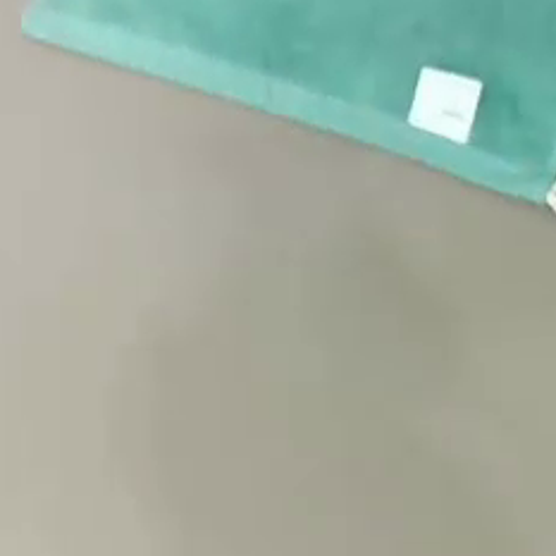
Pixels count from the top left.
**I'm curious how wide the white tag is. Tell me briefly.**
That'd be about 3.3 cm.

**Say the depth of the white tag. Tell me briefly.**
Approximately 43.0 cm.

